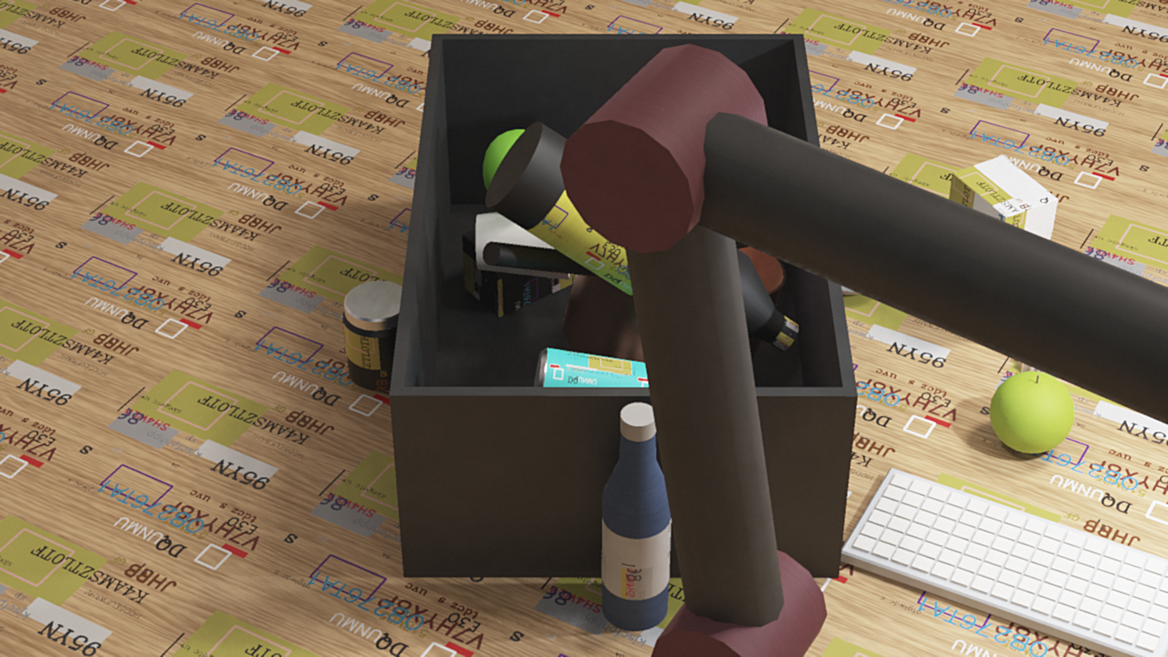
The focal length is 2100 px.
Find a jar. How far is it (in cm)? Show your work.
Pixel: (371, 333)
Opposite edges: (362, 387), (374, 281)
Size in the image = √((374 - 362)² + (387 - 281)²) = 107 px
Real size ≈ 10.8 cm
Depth = focal length · real size / size in the image = 2100 · 10.8 / 107 = 212.0 cm
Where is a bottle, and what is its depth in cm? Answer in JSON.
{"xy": [636, 528], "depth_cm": 179.4}
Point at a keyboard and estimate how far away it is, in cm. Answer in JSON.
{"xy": [1014, 566], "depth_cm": 191.3}
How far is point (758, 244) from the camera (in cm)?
135.5
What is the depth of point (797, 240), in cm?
133.1
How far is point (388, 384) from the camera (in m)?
2.121
